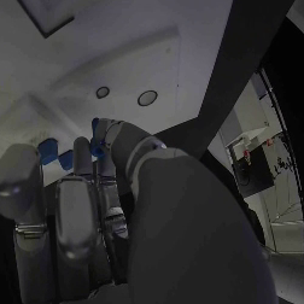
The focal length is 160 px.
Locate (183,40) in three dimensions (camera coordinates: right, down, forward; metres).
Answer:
(0.026, -0.073, 0.122)

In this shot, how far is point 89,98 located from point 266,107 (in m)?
2.849

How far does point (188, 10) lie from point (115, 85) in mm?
77

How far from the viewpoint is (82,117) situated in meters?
0.157

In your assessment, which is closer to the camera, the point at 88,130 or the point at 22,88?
the point at 22,88

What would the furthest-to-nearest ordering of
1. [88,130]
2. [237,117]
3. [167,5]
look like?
[237,117] → [88,130] → [167,5]

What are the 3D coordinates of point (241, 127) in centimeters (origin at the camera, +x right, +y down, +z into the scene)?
(81.9, -20.4, 137.3)

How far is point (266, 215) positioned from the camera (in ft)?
11.515

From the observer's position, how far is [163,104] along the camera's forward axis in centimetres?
19.4

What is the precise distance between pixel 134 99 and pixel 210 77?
0.304 feet

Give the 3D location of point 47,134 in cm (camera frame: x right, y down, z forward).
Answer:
(-10.9, -1.8, 15.1)

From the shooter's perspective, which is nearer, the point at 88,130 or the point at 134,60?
the point at 134,60

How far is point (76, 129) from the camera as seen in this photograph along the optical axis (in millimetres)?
168

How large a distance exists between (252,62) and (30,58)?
0.236 meters

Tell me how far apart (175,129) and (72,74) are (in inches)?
7.81

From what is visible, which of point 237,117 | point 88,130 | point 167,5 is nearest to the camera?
point 167,5

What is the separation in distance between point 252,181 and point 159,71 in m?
1.765

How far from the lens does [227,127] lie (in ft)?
5.032

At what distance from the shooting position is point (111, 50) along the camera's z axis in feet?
0.357

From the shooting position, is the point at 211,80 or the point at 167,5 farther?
the point at 211,80

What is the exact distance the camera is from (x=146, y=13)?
94 millimetres

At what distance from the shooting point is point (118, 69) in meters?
0.125

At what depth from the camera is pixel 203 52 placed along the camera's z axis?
14.1 cm
